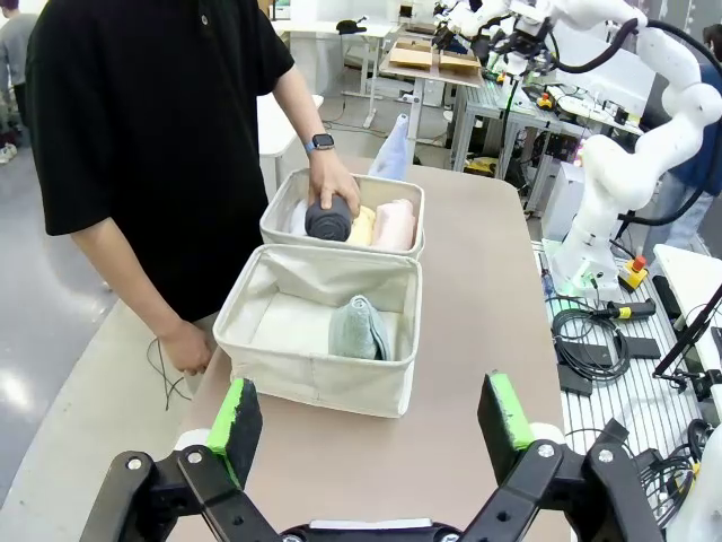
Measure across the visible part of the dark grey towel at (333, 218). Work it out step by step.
True span ≈ 8.3 cm
Endpoints: (306, 218), (351, 218)
Span in the image = 351 - 306 = 45 px
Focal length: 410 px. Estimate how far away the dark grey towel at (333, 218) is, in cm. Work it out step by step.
Depth = focal length · true span / span in the image = 410 · 8.3 / 45 = 75.6 cm
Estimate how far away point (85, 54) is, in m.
0.39
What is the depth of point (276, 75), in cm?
75.2
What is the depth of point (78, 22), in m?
0.36
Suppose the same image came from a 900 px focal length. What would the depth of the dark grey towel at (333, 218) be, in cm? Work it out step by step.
Depth = focal length · true span / span in the image = 900 · 8.3 / 45 = 166.0 cm
